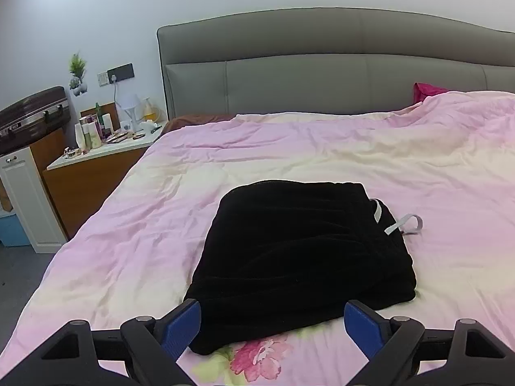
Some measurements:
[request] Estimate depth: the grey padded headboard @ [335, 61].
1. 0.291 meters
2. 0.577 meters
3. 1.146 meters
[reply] 3. 1.146 meters
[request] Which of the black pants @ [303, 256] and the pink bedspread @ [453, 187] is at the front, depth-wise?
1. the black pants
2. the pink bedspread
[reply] 1. the black pants
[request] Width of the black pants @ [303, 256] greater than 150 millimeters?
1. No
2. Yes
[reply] 2. Yes
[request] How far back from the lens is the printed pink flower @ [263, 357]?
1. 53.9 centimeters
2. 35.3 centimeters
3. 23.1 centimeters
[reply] 2. 35.3 centimeters
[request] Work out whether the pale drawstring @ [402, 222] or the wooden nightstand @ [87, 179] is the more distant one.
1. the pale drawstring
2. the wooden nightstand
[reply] 2. the wooden nightstand
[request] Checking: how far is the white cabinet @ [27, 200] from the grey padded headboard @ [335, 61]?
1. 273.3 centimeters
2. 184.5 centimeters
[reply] 2. 184.5 centimeters
